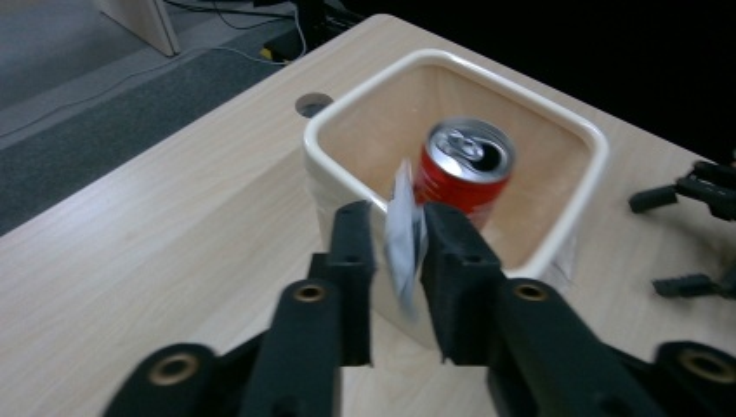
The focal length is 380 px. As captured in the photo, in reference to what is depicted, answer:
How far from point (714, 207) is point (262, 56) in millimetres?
1594

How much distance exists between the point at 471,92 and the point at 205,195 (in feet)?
0.888

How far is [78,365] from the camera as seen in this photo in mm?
282

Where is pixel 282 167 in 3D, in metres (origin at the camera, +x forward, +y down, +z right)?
(0.408, -0.045, -0.093)

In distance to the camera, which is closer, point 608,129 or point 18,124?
point 608,129

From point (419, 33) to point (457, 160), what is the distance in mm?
439

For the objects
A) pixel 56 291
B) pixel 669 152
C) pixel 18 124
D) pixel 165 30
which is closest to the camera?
pixel 56 291

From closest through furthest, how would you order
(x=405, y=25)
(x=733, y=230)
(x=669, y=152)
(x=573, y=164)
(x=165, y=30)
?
(x=573, y=164), (x=733, y=230), (x=669, y=152), (x=405, y=25), (x=165, y=30)

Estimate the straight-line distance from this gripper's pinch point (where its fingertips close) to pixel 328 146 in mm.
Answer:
150

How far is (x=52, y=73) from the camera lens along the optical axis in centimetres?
144.8

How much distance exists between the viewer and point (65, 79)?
1435 mm

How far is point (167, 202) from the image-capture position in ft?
1.219

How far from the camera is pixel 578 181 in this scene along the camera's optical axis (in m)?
0.231

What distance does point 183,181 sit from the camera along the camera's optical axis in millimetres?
388

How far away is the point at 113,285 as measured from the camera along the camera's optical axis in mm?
319

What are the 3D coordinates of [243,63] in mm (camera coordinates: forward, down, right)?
(1554, -602, -514)

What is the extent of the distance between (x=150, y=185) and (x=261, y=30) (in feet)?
5.088

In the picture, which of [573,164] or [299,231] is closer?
[573,164]

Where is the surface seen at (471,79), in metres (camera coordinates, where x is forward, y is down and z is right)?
(0.288, -0.099, 0.079)

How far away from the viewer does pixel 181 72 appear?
1500mm

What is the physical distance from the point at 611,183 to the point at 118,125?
147.3cm

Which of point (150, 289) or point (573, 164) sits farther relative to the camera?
point (150, 289)

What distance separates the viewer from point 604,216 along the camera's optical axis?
39.8cm

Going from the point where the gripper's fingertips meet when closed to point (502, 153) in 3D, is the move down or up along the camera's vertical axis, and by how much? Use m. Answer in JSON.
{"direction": "up", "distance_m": 0.040}

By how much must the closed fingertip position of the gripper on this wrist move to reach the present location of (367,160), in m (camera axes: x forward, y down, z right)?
(0.196, -0.047, -0.010)

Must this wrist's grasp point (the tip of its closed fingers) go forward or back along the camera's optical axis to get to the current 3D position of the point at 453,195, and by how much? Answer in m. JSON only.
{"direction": "forward", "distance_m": 0.106}

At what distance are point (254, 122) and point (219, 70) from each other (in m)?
1.258
